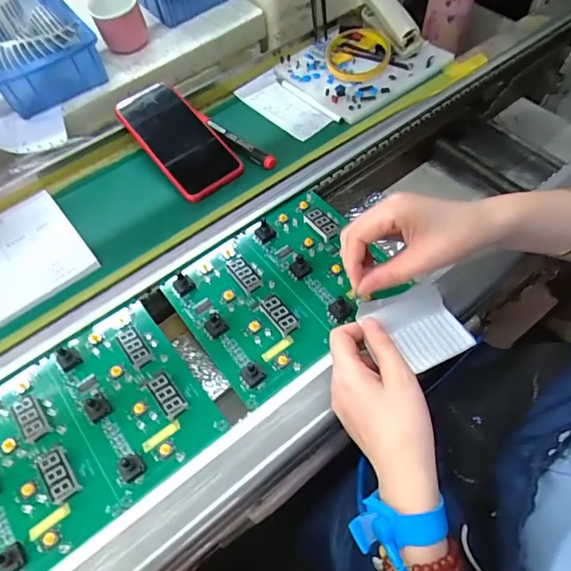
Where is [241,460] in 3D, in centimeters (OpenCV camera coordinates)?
(-3.4, 13.7, 34.9)

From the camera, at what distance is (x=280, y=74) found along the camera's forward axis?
593 millimetres

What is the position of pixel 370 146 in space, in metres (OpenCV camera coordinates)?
(0.101, -0.166, 0.534)

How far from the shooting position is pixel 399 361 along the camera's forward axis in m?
0.314

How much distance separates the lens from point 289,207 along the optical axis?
0.499 m

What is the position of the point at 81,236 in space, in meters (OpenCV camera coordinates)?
(-0.222, -0.054, 0.484)

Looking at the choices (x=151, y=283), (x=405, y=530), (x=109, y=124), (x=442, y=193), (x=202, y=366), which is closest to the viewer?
(x=405, y=530)

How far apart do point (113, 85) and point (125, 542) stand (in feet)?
1.714

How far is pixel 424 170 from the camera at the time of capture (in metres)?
0.655

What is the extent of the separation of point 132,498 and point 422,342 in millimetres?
260

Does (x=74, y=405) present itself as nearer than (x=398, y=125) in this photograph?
Yes

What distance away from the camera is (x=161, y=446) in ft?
1.203

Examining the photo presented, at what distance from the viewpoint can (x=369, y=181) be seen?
0.604 meters

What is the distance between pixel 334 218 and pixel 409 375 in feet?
0.716

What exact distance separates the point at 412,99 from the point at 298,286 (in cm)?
29.7

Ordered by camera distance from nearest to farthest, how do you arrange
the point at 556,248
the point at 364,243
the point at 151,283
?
the point at 364,243 → the point at 556,248 → the point at 151,283

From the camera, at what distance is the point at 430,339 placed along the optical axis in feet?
1.195

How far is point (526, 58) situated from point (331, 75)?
0.287 m

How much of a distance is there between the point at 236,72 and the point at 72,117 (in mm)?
212

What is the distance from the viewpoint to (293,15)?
2.051ft

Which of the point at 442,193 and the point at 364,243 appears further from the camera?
the point at 442,193

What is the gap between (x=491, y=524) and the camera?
385 millimetres

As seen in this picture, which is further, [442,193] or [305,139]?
[442,193]
